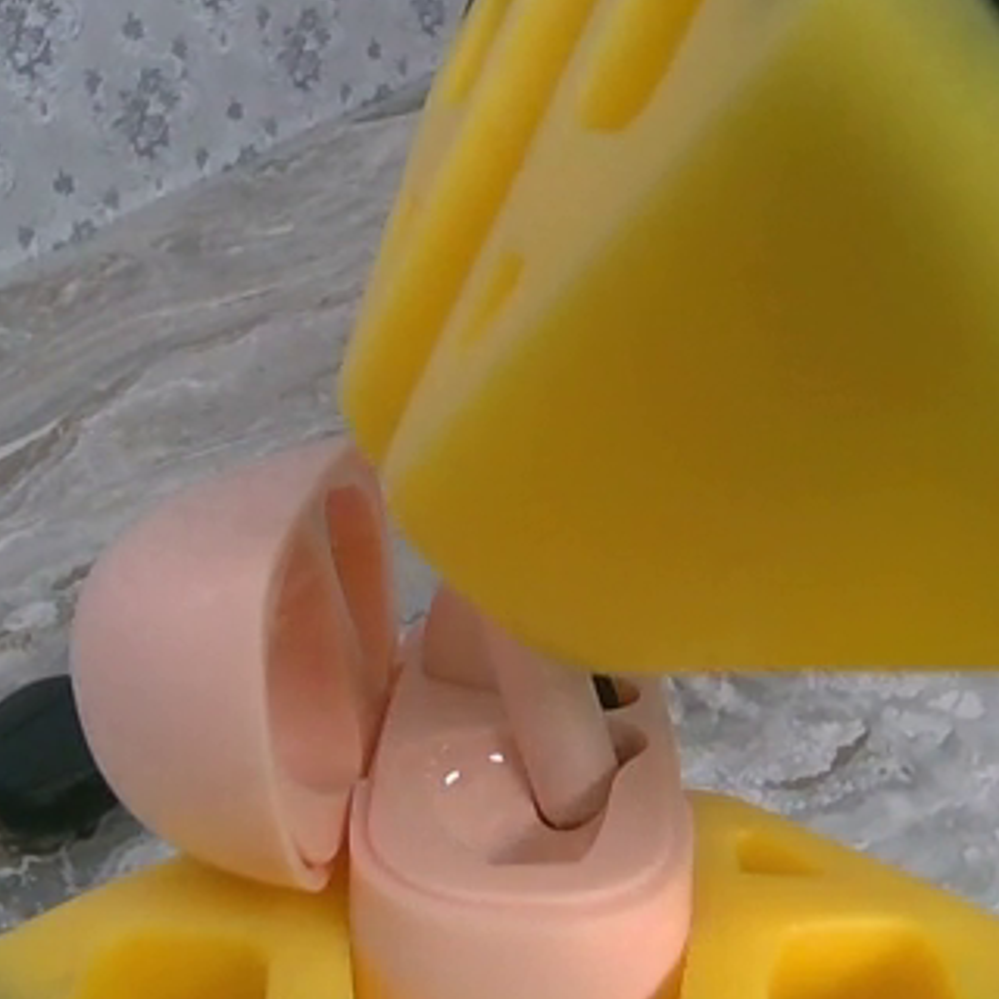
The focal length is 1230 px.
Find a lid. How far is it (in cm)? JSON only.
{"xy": [235, 632], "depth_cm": 6.4}
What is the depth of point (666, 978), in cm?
6.5
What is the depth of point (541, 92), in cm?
7.3
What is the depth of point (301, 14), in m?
0.712
